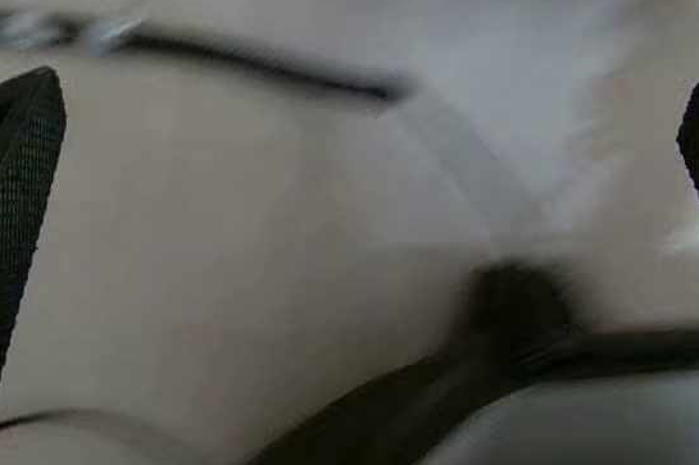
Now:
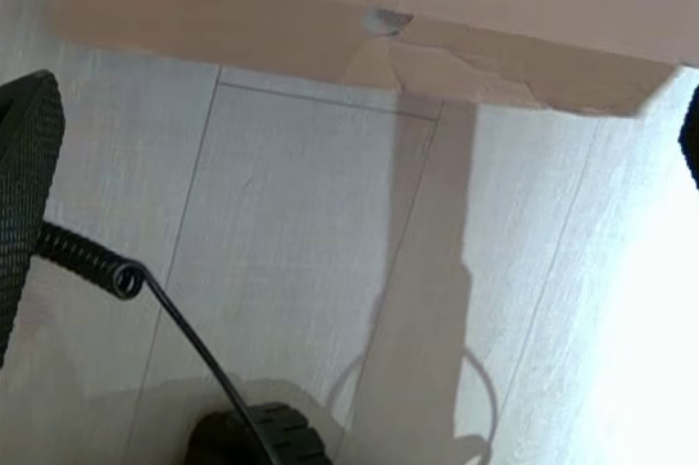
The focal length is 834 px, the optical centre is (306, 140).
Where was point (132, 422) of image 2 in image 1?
[403, 274]
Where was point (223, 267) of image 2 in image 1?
[476, 139]
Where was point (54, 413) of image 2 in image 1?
[339, 256]
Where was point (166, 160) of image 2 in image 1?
[421, 41]
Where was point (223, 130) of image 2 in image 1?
[469, 16]
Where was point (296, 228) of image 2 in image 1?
[540, 108]
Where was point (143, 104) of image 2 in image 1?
out of view
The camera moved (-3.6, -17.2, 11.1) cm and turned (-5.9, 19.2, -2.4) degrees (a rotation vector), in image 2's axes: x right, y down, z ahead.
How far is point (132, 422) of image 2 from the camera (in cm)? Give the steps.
Same point in image 1: (403, 274)
Lens distortion: small
Corrected for the turn = (403, 274) rotated by (5.9, -19.2, 2.4) degrees = (116, 186)
Shift in y = 186 - 422 = -236 px
Pixels from centre = 186 - 140 = 46 px
Depth = (focal length × move down - pixels from centre × move ahead) / shift = (834 × (-17.2) - 46 × 11.1) / (-236) = (-14344.8 - 510.6) / (-236) = -14855.4 / (-236) = 62.9 cm
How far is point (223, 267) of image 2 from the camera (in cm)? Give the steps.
Same point in image 1: (476, 139)
Lens distortion: small
Corrected for the turn = (476, 139) rotated by (5.9, -19.2, 2.4) degrees = (195, 54)
Shift in y = 54 - 267 = -213 px
Pixels from centre = 54 - 140 = -86 px
Depth = (focal length × move down - pixels from centre × move ahead) / shift = (834 × (-17.2) - (-86) × 11.1) / (-213) = (-14344.8 - (-954.6)) / (-213) = -13390.2 / (-213) = 62.9 cm
